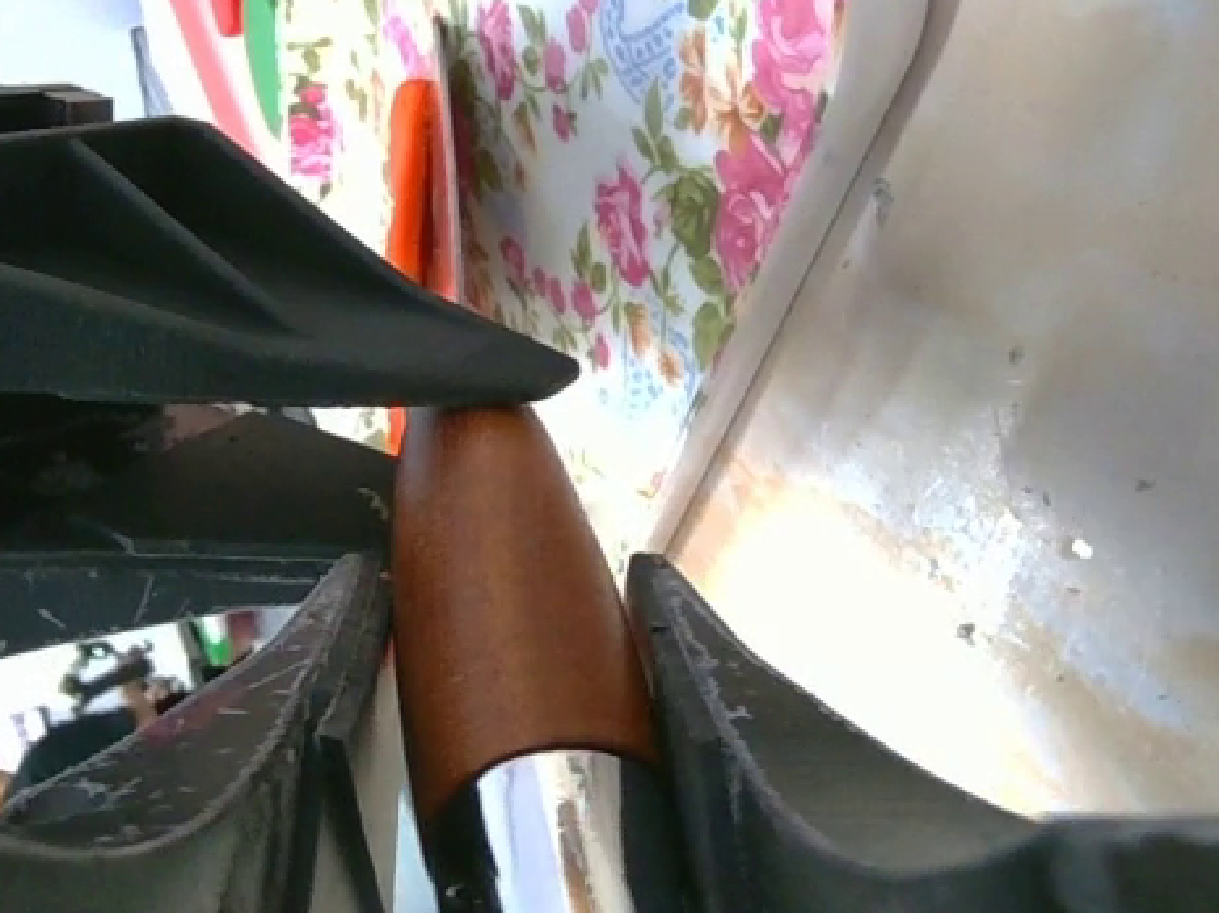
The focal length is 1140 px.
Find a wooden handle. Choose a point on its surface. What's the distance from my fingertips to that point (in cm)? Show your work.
Where the fingertips would meet: pixel (518, 576), depth ≈ 14.9 cm
Wooden handle: pixel (520, 675), depth ≈ 10.2 cm
Forward = object depth − fingertip depth = 10.2 − 14.9 = -4.7 cm
Right of the fingertips ≈ 0.1 cm
Down from the fingertips ≈ 0.2 cm
Distance = √(forward² + right² + down²) = √((-4.7)² + 0.1² + 0.2²) = 4.7 cm
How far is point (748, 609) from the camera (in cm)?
19.2
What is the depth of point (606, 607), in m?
0.115
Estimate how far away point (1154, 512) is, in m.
0.111
